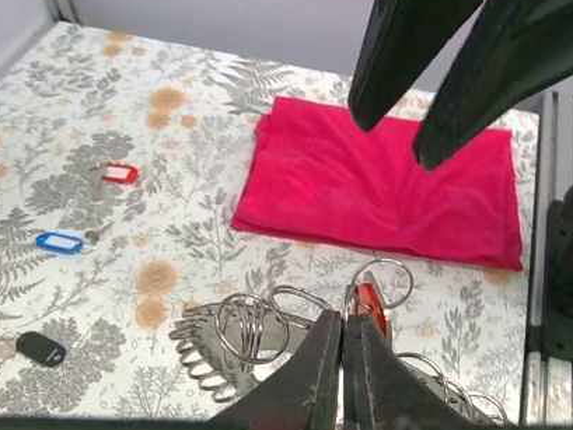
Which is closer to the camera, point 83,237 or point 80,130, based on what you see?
point 83,237

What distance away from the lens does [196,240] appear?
0.589 meters

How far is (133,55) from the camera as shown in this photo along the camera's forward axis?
0.808 m

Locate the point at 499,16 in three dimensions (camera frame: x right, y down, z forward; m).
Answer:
(0.045, -0.042, 0.113)

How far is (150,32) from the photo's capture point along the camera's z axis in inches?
34.98

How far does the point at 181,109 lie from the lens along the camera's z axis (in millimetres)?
728

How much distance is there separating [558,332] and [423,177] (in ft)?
0.743

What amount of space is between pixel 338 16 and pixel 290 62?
4.38 inches

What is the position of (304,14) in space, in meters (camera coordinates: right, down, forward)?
(0.027, -0.276, 0.777)

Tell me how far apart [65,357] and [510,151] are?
534 millimetres

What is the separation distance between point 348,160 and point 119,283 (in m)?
0.280

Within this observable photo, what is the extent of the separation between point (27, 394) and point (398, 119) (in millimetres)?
495

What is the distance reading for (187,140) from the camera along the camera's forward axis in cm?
69.0

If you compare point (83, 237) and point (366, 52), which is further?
point (83, 237)

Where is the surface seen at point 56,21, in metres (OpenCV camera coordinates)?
(-0.348, -0.294, 0.903)

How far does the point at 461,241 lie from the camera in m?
0.555

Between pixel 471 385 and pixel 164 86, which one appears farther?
pixel 164 86

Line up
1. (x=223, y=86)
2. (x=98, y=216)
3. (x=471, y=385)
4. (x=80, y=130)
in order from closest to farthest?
(x=471, y=385), (x=98, y=216), (x=80, y=130), (x=223, y=86)

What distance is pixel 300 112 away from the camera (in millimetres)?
681

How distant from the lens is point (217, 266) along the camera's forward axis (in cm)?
56.6

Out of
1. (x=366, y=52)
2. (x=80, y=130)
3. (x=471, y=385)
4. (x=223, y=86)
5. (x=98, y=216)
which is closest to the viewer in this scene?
(x=366, y=52)

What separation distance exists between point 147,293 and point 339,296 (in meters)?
0.188

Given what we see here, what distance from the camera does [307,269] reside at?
559 mm
